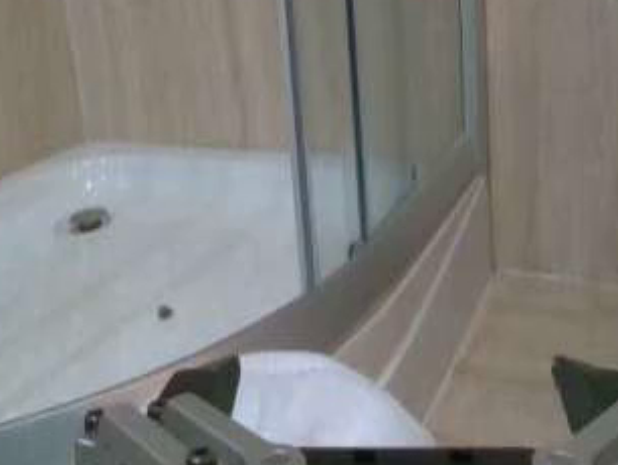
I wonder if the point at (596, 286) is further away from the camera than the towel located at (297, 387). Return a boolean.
True
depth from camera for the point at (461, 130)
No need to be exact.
92 centimetres.
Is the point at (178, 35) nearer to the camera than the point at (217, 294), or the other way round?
The point at (217, 294).
